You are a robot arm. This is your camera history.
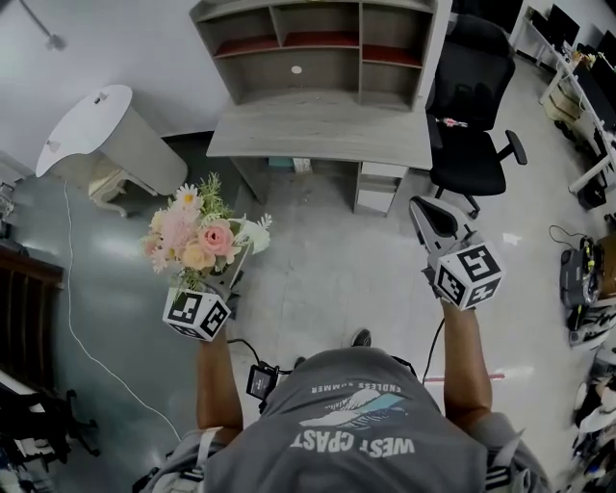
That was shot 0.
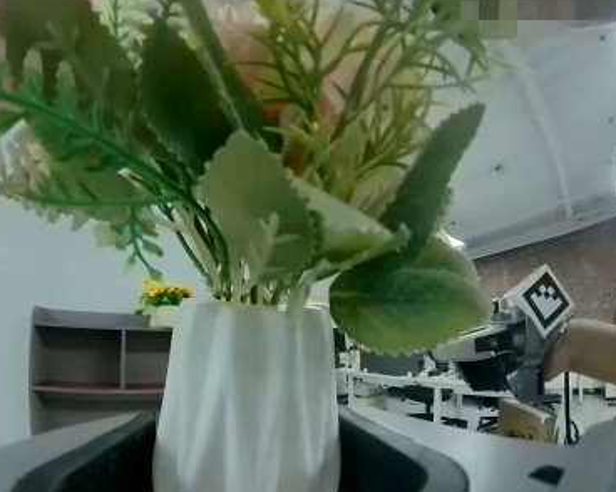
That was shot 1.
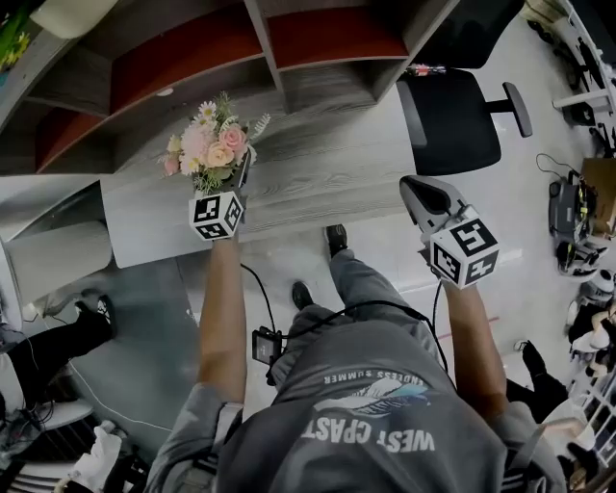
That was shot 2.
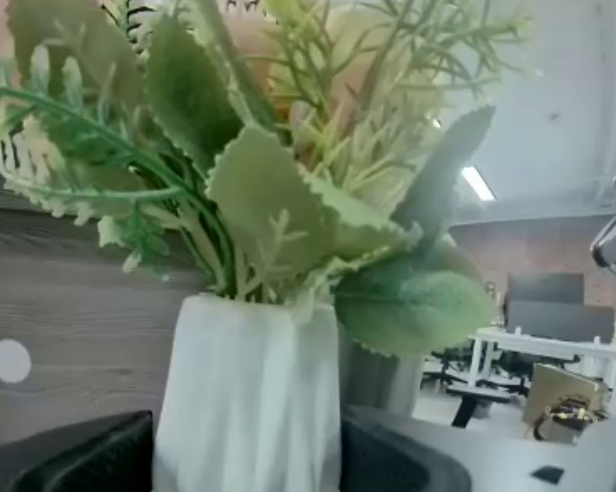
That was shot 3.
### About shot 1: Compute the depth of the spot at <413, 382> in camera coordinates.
220.3 cm

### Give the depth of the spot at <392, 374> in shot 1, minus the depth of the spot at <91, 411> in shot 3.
237.2 cm

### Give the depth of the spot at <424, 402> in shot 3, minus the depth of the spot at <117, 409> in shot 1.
147.8 cm

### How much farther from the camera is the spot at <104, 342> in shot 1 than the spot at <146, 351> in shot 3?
43.9 cm

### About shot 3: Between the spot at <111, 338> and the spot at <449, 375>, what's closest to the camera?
the spot at <111, 338>

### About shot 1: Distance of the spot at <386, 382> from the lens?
255.0 cm

